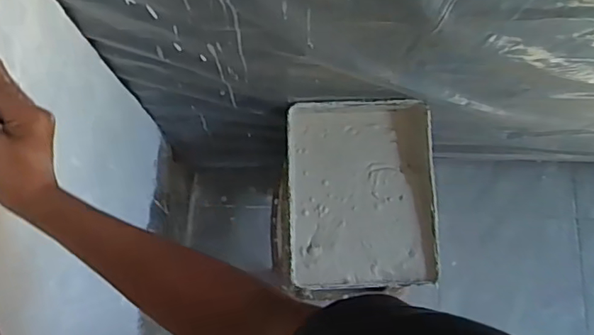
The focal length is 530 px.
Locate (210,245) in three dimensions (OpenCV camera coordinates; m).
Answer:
(-0.236, 0.215, 1.461)

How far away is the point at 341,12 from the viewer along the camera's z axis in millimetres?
694

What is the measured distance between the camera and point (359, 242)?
3.250 feet

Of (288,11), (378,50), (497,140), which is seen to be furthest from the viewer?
(497,140)

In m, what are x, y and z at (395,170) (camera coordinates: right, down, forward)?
(0.190, 0.006, 1.023)

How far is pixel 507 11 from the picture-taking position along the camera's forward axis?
0.690 m

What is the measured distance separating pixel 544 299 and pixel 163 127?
1.027 meters

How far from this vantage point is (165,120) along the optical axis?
3.711 ft

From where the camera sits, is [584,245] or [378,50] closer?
[378,50]

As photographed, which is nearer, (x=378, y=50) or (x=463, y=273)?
(x=378, y=50)

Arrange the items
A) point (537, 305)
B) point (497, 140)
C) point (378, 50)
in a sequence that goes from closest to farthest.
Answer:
1. point (378, 50)
2. point (497, 140)
3. point (537, 305)

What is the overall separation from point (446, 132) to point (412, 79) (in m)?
0.382

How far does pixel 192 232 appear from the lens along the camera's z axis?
4.747 ft

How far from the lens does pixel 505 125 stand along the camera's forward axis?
3.720ft

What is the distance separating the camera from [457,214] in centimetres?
140.4

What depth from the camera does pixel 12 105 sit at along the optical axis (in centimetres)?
47.1

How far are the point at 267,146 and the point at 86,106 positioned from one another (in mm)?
538

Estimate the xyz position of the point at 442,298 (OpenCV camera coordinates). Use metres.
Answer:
(0.391, 0.351, 1.429)

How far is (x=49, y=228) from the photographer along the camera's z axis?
0.478 metres

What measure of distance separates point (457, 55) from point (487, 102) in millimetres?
237

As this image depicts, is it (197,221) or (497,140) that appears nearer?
(497,140)

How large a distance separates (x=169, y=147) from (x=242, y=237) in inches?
15.81

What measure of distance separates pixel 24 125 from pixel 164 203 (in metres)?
0.725
